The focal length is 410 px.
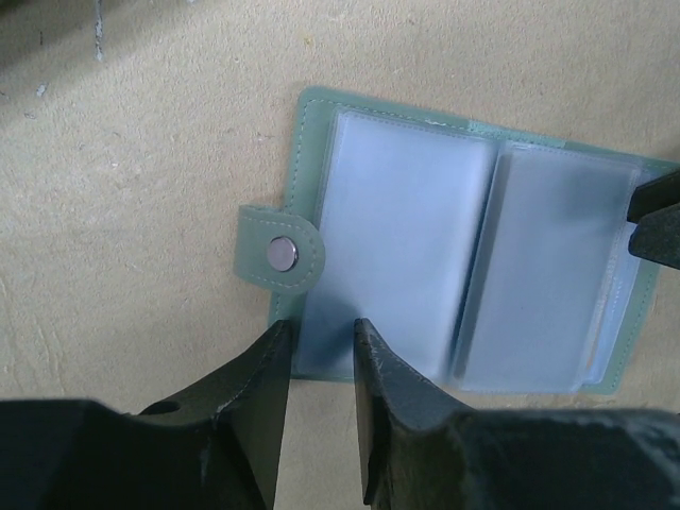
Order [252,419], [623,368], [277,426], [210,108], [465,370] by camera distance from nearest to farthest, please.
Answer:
1. [252,419]
2. [277,426]
3. [210,108]
4. [465,370]
5. [623,368]

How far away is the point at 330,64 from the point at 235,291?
0.084 metres

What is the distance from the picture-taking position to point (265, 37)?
0.129m

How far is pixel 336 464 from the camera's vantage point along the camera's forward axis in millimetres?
176

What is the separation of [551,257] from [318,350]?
0.095 metres

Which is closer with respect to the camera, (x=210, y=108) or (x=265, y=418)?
(x=265, y=418)

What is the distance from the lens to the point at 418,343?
156 mm

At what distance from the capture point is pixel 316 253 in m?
0.109

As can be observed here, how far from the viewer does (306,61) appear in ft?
0.435

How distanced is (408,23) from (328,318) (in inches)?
4.05

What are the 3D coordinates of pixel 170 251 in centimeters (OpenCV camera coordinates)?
(-5.9, -0.2, 14.0)

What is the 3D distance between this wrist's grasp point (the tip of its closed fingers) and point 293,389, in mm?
32

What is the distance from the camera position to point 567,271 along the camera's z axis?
160 mm

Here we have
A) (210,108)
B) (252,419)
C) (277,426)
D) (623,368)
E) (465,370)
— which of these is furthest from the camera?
(623,368)

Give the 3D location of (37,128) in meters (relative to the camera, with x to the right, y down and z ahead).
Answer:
(-0.092, -0.039, 0.123)

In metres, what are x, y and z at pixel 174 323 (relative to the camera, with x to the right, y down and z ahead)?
(-0.061, 0.023, 0.146)

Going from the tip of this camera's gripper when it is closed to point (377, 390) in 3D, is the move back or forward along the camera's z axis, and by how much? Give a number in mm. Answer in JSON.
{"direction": "back", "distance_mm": 65}

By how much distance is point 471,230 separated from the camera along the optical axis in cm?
14.8

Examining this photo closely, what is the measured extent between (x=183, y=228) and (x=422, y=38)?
0.337 feet

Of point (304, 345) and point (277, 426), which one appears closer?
point (277, 426)

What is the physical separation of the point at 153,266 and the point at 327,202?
2.49 inches

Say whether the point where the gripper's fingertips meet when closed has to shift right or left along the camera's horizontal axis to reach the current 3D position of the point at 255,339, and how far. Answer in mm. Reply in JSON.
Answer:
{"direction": "left", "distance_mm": 25}

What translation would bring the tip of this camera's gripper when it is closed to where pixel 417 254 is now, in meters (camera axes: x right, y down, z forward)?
(0.033, -0.026, -0.002)

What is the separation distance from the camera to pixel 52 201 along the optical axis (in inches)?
5.06

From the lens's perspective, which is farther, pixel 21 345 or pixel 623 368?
pixel 623 368

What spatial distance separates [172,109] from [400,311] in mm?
102

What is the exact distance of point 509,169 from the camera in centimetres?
14.5
